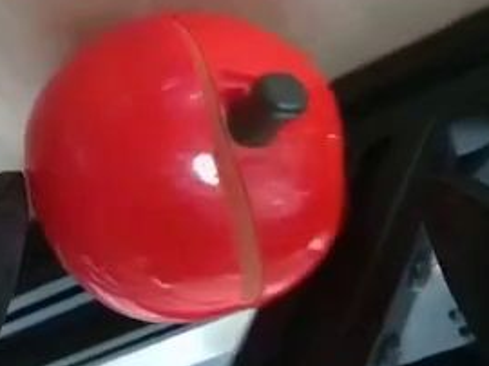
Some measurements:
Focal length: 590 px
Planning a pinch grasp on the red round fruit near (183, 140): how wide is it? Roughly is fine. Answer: 5 centimetres.
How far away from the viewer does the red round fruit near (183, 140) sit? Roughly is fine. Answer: 9 centimetres.
